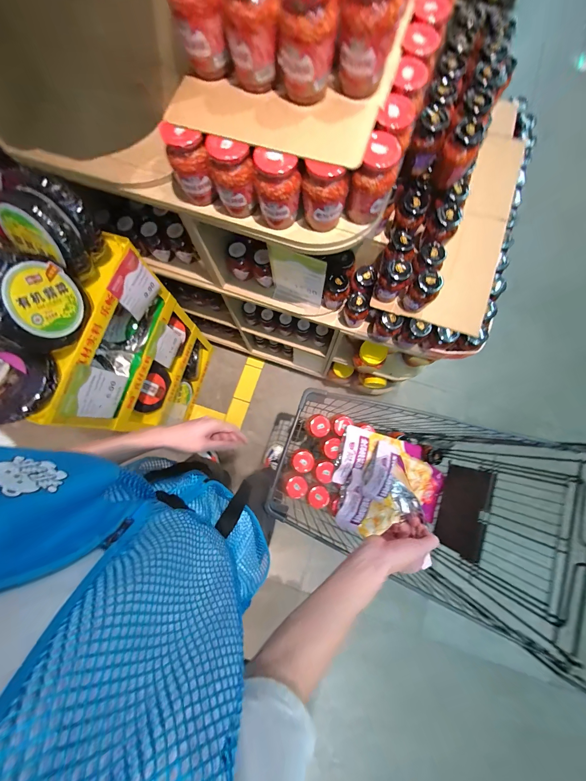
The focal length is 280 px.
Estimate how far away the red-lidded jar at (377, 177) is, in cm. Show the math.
Endpoints: (390, 133), (355, 224)
Physical size ≈ 17.0 cm
Size in pixels = √((390 − 355)² + (224 − 133)²) = 97 px
Depth = focal length × physical size / size in pixels = 280 × 17.0 / 97 = 49.1 cm
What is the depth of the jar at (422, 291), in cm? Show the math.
Endpoints: (436, 271), (408, 312)
Physical size ≈ 12.0 cm
Size in pixels = √((436 − 408)² + (312 − 271)²) = 50 px
Depth = focal length × physical size / size in pixels = 280 × 12.0 / 50 = 67.2 cm
